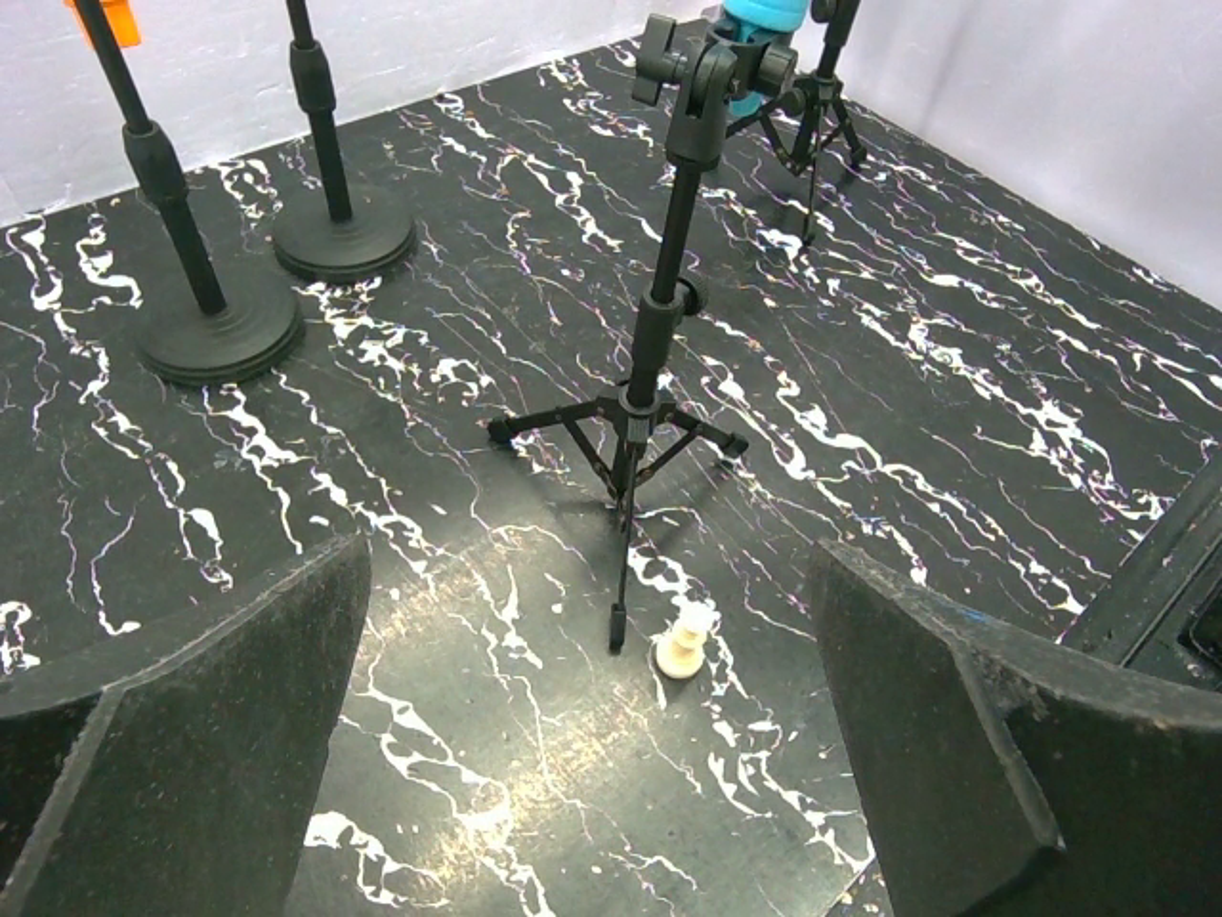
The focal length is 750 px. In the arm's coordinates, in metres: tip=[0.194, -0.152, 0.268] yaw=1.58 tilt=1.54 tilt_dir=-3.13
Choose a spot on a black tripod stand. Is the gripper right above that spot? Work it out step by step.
Black tripod stand: at (718, 71)
Spot straight below the gripper: (535, 837)
Error right in the image ≈ 0.040 m
Error up in the image ≈ 0.183 m
Image right, in the arm's axes = (cos(yaw), sin(yaw)) = (cos(1.58), sin(1.58)) = (-0.009, 1.000)
Image up, in the arm's axes = (-sin(yaw), cos(yaw)) = (-1.000, -0.009)
Move = error right × image right + error up × image up = 0.040 × (-0.009, 1.000) + 0.183 × (-1.000, -0.009) = (-0.183, 0.038) m
New position = tip + move = (0.194, -0.152) + (-0.183, 0.038) = (0.011, -0.114) m
Length of the move = √((-0.183)² + 0.038²) = 0.187 m
Lined up (within 0.02 m)? 0.187 ≥ 0.02, so no
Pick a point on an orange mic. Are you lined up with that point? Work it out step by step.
Orange mic: at (121, 29)
Spot straight below the gripper: (535, 837)
Error right in the image ≈ -0.241 m
Error up in the image ≈ 0.330 m
Image right, in the arm's axes = (cos(yaw), sin(yaw)) = (cos(1.58), sin(1.58)) = (-0.009, 1.000)
Image up, in the arm's axes = (-sin(yaw), cos(yaw)) = (-1.000, -0.009)
Move = error right × image right + error up × image up = -0.241 × (-0.009, 1.000) + 0.330 × (-1.000, -0.009) = (-0.328, -0.244) m
New position = tip + move = (0.194, -0.152) + (-0.328, -0.244) = (-0.134, -0.396) m
Length of the move = √((-0.328)² + (-0.244)²) = 0.409 m
Lined up (within 0.02 m)? 0.409 ≥ 0.02, so no
